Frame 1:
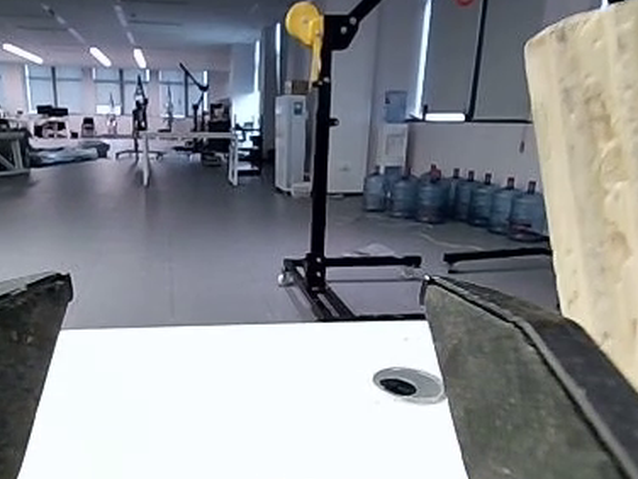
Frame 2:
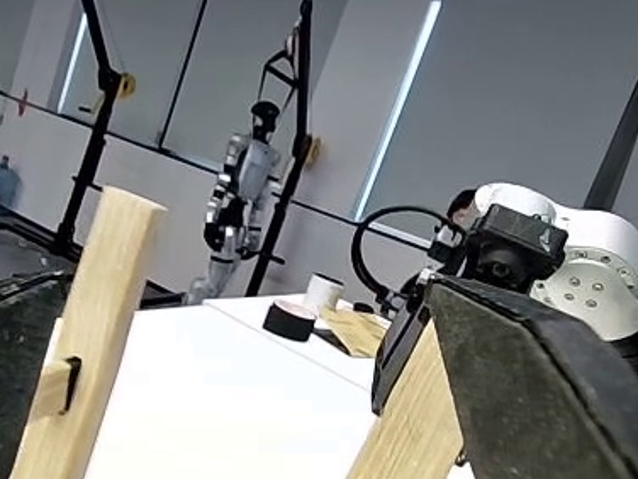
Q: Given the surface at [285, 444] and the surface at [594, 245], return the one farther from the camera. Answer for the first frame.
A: The surface at [285, 444]
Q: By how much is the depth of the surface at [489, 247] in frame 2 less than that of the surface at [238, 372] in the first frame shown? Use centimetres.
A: 15.3 cm
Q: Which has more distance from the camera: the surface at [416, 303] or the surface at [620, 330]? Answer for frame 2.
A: The surface at [620, 330]
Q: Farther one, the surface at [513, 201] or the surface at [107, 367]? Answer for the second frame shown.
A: The surface at [513, 201]
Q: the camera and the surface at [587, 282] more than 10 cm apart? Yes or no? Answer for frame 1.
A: Yes
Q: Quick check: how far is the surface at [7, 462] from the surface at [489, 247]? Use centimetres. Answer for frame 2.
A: Around 24.1 cm
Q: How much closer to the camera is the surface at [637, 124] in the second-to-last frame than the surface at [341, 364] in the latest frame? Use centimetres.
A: 76.3 cm
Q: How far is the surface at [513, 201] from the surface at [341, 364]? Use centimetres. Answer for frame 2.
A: Around 61.9 cm
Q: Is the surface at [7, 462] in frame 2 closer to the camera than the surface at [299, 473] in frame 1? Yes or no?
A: Yes
